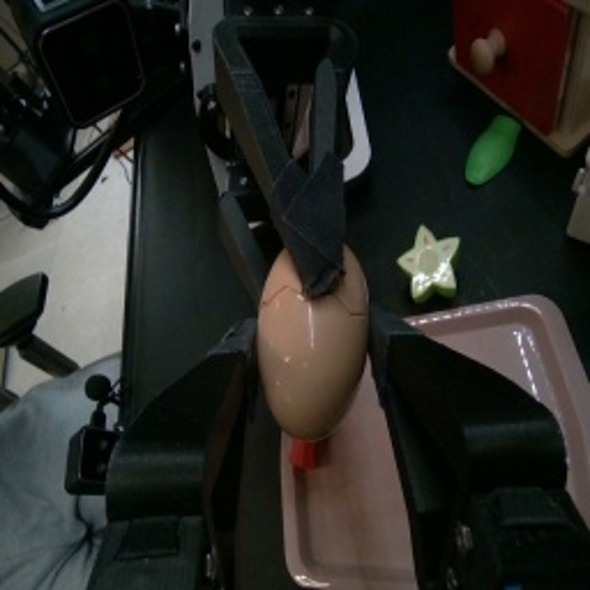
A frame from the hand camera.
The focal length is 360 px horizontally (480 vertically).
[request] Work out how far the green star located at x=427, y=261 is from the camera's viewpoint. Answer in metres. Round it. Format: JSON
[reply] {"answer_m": 0.28}
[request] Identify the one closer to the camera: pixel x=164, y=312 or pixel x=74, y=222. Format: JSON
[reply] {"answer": "pixel x=164, y=312"}
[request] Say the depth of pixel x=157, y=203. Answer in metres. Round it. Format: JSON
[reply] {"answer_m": 0.53}
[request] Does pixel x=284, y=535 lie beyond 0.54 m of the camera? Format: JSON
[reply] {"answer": false}
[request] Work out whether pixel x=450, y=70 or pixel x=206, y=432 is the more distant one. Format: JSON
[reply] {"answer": "pixel x=450, y=70"}
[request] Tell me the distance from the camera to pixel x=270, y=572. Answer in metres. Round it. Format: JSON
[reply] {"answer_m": 0.28}
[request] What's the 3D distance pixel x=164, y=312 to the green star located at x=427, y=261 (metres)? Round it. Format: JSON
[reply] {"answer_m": 0.31}
